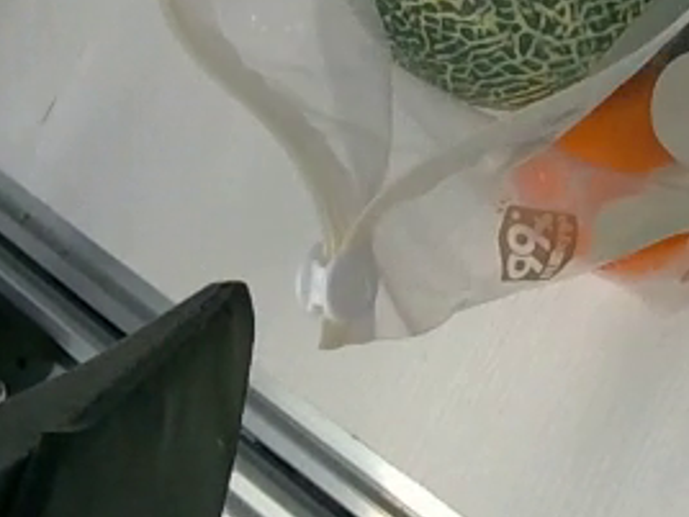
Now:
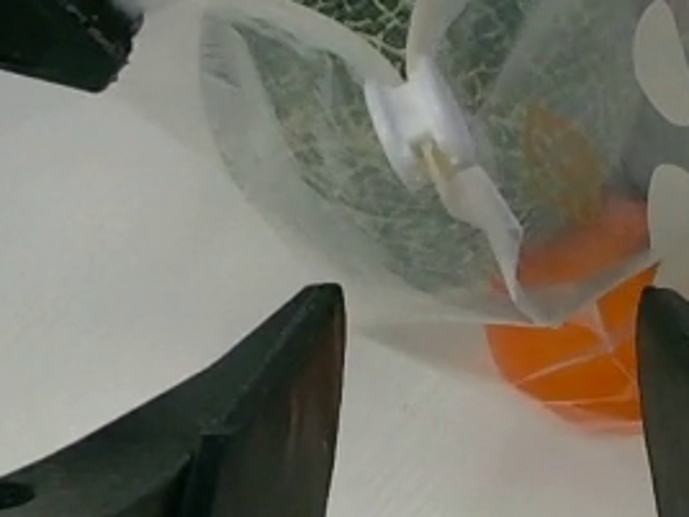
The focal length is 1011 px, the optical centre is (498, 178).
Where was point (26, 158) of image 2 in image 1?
[267, 144]
